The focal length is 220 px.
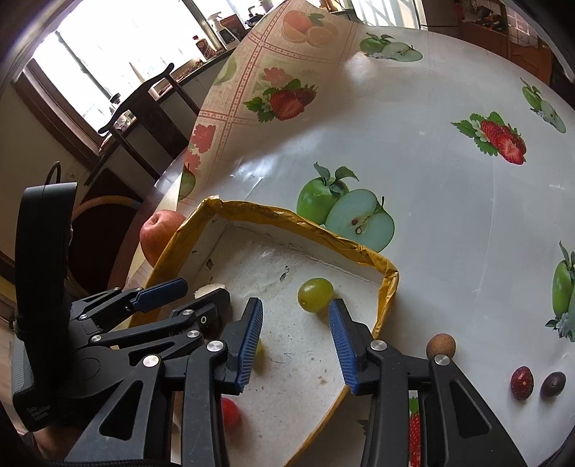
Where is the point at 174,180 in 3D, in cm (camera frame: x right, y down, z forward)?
(-27.6, -15.6, 44.4)

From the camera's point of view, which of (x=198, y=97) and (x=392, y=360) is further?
(x=198, y=97)

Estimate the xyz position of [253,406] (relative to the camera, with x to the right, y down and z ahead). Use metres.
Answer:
(-0.033, 0.130, 0.144)

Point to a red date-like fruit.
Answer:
(521, 383)

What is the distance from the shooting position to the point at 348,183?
184mm

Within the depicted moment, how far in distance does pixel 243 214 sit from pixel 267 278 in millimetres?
61

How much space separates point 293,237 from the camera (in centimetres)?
18.0

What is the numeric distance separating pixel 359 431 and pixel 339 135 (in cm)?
26.0

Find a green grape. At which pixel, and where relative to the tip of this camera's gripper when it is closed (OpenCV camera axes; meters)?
[316,290], offset (0.015, -0.006, 0.024)

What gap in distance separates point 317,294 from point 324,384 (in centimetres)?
6.7

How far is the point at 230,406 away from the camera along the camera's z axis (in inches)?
5.34

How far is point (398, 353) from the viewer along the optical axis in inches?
2.83

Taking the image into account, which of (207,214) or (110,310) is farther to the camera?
(207,214)

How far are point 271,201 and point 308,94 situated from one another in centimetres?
15.1

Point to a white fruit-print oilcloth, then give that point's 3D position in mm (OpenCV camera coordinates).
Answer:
(431, 151), at (121, -84, 154)

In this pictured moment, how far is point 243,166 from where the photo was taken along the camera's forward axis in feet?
0.822

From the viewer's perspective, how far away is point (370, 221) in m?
0.170

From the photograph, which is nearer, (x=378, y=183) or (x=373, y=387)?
(x=373, y=387)

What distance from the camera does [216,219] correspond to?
0.711 ft

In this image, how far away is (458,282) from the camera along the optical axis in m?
0.128

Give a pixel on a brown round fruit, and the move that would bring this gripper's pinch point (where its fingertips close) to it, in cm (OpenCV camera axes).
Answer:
[441, 346], offset (9.2, 2.6, -2.2)
